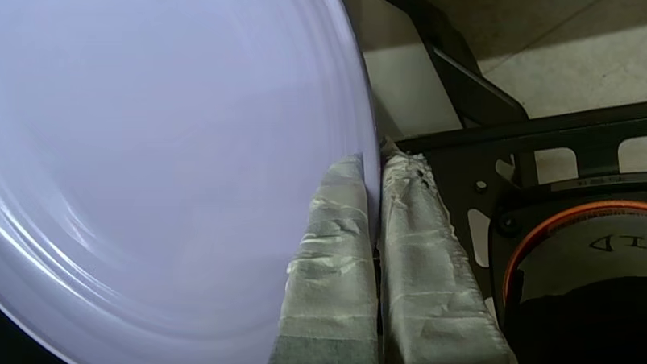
Q: How far does the camera sit from the surface at <259, 270>?
A) 0.174 m
B) 0.084 m
A: A) 0.174 m
Q: Is the surface at <557, 278> out past 0.26 m from the camera?
A) Yes
B) No
A: B) No
Q: The surface at <397, 47> nearer to the lens than the surface at <116, 7>?
A) No
B) Yes
A: A) No
Q: The surface at <447, 63> is how far from the camera?
A) 0.471 m
B) 0.271 m
A: A) 0.471 m
Q: camera to the surface at <396, 111> distance pls
A) 0.477 m
B) 1.003 m
A: A) 0.477 m
Q: Give an estimate of the distance between the surface at <259, 270> and the surface at <116, 7>.
A) 0.137 m
B) 0.096 m
A: B) 0.096 m
Q: What depth would a depth sensor at the camera report for the surface at <499, 291>?
A) 0.253 m
B) 0.172 m
C) 0.118 m
D) 0.371 m
A: A) 0.253 m
Q: What is the distance between the surface at <557, 278> and the surface at <499, 291>, measured point to point?
A) 0.127 m
B) 0.178 m
C) 0.090 m
D) 0.064 m
A: D) 0.064 m
